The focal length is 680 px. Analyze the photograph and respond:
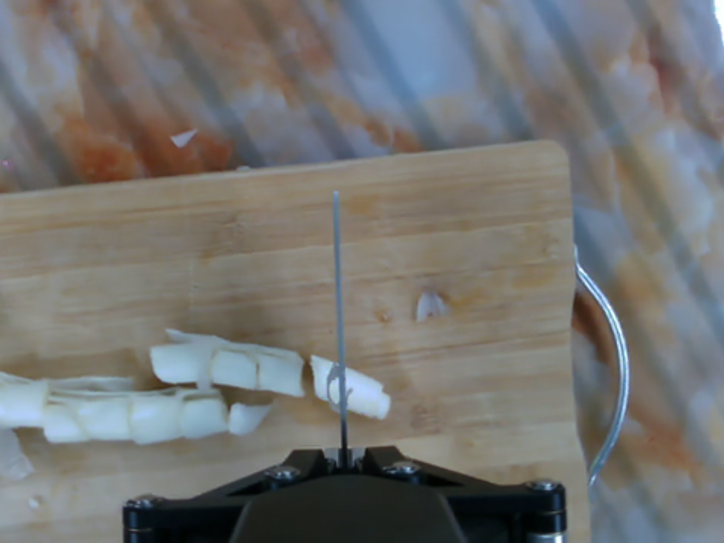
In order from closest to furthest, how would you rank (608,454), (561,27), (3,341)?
(3,341)
(561,27)
(608,454)

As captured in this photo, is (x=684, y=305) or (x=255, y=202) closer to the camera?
(x=255, y=202)

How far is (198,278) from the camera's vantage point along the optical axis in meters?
0.323

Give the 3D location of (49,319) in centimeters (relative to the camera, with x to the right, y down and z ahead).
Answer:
(-14.8, 2.2, 32.0)

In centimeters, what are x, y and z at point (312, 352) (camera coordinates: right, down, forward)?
(-2.4, 3.9, 33.0)

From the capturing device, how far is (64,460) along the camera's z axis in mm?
328

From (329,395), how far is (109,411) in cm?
10.0

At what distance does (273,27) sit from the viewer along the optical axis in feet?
1.084

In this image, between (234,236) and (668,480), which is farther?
(668,480)

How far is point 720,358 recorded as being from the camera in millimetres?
364

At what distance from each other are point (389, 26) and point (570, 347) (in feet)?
0.594

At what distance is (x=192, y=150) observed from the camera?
33.3cm

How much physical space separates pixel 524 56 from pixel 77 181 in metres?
0.227

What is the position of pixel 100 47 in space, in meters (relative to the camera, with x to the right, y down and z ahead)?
(-0.125, -0.107, 0.325)

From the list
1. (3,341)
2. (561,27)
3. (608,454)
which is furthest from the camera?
(608,454)

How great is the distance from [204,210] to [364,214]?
2.98 inches

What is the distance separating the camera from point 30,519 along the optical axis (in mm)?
330

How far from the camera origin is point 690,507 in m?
0.371

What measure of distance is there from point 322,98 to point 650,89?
165 mm

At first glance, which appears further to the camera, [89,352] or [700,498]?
[700,498]

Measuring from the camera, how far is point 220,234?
32.2cm

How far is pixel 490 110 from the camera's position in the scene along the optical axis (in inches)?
13.46

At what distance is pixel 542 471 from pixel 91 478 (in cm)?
22.4
